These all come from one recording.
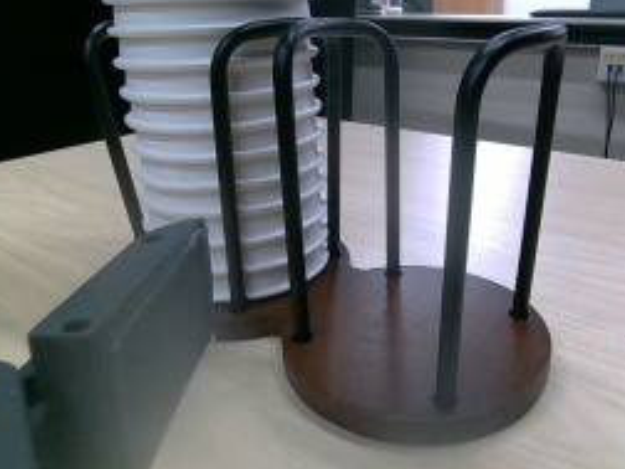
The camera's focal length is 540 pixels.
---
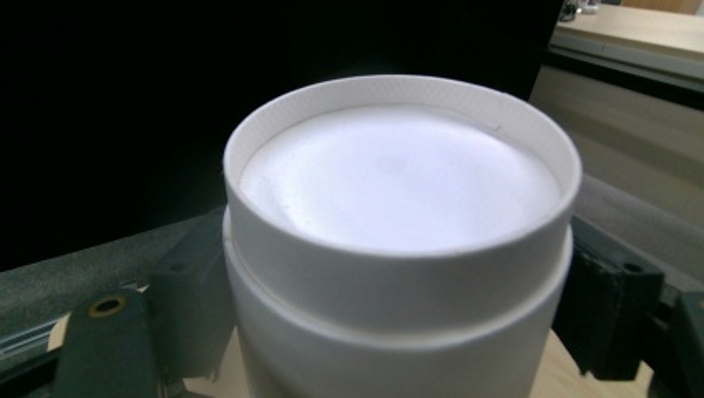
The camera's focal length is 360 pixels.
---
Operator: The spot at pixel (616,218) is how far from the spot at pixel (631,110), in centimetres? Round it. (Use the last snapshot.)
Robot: around 54 centimeters
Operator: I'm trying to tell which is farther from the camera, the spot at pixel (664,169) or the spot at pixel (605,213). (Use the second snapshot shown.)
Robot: the spot at pixel (605,213)
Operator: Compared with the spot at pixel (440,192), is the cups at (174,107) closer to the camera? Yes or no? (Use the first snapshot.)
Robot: yes
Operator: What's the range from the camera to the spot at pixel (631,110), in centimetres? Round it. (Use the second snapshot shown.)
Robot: around 122 centimeters
